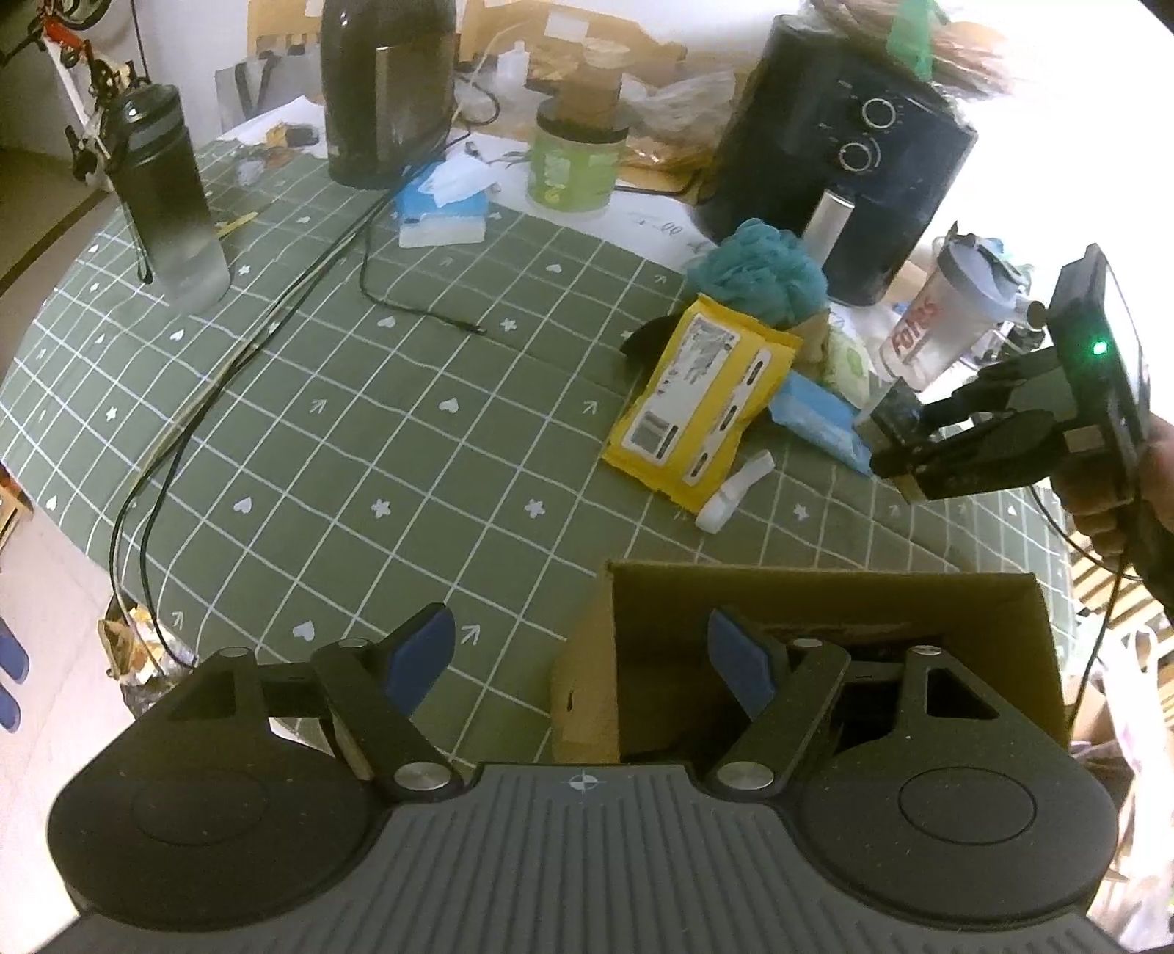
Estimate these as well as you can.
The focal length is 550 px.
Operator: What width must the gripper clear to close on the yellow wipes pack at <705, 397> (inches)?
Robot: 3.0 in
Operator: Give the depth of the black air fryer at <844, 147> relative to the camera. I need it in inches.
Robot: 15.0 in
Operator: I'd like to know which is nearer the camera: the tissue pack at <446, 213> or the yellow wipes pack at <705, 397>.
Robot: The yellow wipes pack
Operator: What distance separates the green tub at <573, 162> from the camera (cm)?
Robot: 46.7 cm
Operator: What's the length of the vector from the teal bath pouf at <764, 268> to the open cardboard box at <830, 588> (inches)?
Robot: 12.0 in
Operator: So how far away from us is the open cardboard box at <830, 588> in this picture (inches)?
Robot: 8.0 in
